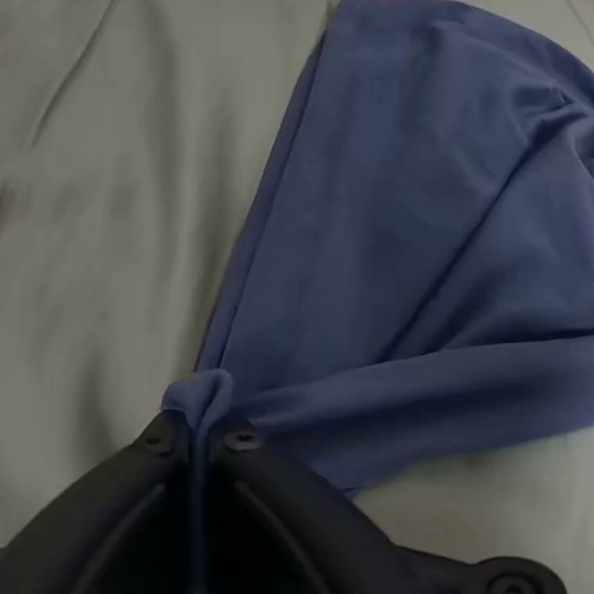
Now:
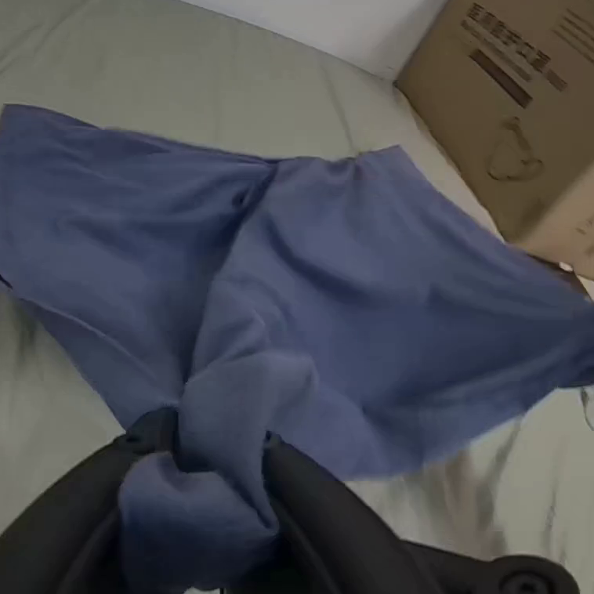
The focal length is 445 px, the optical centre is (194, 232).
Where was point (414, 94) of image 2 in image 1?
out of view
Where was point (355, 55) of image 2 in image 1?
out of view
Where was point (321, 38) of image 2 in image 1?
out of view
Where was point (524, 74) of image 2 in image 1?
out of view
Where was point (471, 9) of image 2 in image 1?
out of view
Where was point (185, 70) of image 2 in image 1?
out of view
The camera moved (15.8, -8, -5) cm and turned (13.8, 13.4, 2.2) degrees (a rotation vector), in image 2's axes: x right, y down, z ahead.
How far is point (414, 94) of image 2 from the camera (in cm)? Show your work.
Match in image 1: out of view, so can't triangulate
Estimated depth ~ 101.7 cm
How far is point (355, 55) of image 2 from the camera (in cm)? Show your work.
Match in image 1: out of view, so can't triangulate
Estimated depth ~ 103.8 cm
